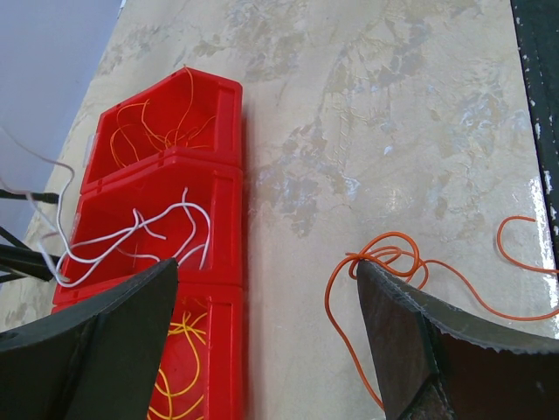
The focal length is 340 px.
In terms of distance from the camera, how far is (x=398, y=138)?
307mm

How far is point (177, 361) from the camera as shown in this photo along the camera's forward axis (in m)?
0.315

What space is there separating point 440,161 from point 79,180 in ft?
1.753

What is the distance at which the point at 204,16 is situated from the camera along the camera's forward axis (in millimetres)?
565

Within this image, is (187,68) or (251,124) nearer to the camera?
(187,68)

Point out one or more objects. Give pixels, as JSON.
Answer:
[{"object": "loose orange cable", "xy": [389, 255]}]

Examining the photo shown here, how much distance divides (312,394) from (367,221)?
0.468 feet

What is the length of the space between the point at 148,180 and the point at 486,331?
0.321 m

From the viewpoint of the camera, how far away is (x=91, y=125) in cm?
60.5

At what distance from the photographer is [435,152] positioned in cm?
28.6

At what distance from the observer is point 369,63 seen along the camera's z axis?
1.173 feet

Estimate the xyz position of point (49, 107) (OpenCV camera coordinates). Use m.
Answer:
(-0.453, -0.202, 0.646)

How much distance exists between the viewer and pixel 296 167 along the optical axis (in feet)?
1.142

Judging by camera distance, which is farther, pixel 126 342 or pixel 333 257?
pixel 333 257

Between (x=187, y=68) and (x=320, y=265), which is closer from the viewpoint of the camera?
(x=320, y=265)

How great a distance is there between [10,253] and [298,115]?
12.94 inches

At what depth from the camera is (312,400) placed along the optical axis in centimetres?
25.4

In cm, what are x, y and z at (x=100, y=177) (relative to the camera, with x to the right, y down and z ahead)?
(-21.4, -4.1, 39.1)
